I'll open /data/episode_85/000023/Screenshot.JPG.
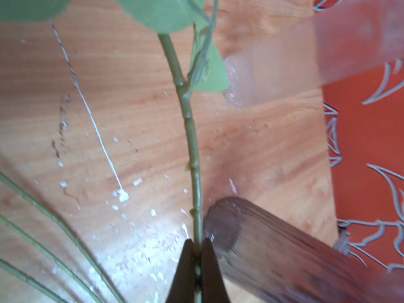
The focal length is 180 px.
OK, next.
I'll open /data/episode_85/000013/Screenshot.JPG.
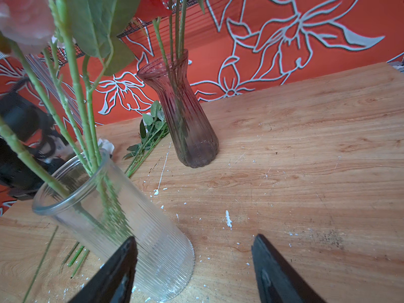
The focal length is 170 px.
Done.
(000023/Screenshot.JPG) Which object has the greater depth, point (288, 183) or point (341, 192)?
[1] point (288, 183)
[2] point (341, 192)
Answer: 2
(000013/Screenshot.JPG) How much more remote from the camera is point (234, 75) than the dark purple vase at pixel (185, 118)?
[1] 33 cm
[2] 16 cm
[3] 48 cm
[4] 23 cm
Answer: 4
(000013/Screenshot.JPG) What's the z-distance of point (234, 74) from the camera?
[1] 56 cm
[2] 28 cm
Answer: 1
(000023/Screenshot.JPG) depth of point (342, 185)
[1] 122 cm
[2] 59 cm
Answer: 2
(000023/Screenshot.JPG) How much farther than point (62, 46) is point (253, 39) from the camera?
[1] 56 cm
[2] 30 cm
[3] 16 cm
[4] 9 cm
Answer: 3
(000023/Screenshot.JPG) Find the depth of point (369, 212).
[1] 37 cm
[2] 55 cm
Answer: 2
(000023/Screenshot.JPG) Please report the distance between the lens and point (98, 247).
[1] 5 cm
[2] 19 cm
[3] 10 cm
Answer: 2
